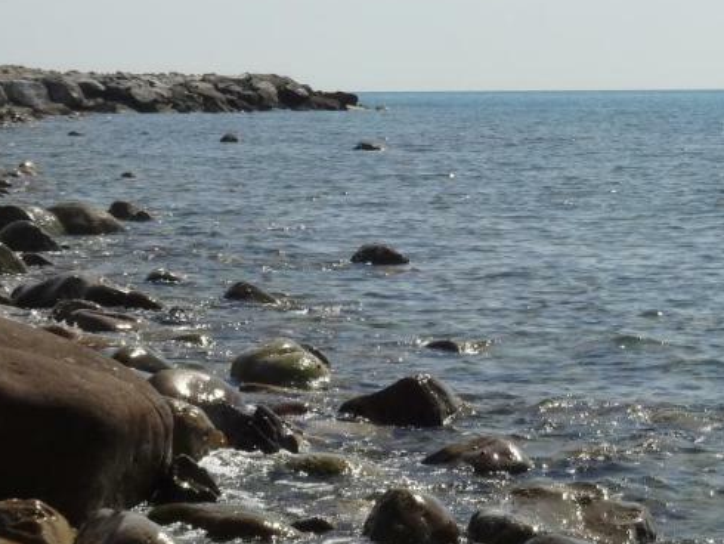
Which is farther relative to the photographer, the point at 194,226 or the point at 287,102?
the point at 287,102

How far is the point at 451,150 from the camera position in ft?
159

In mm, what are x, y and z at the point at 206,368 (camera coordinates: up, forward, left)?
(-662, 11798, 1065)

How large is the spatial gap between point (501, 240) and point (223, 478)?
1348cm

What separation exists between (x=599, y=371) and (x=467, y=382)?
3.51ft

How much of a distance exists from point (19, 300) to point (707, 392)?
17.9 feet

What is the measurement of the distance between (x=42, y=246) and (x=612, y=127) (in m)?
61.3

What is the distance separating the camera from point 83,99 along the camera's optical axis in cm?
5490

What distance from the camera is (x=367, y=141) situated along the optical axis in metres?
48.0

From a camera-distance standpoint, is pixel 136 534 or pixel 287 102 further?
pixel 287 102

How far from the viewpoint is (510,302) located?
625 inches

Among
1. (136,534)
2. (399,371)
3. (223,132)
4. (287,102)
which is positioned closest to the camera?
(136,534)

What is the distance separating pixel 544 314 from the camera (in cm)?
1513

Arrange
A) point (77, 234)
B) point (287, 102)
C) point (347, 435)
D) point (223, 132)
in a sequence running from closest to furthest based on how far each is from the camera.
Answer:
point (347, 435), point (77, 234), point (223, 132), point (287, 102)

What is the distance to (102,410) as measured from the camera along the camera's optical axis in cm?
754

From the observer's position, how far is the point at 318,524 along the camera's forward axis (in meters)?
7.74

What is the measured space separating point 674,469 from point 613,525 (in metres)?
1.43

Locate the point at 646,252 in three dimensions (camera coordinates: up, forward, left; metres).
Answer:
(0.24, 20.68, -3.41)

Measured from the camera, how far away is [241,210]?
24.3 m

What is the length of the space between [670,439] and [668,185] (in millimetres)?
24979

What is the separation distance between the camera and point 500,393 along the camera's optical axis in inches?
445

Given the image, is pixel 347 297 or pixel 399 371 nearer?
pixel 399 371

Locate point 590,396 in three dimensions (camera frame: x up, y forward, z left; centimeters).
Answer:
(-81, 1119, -148)
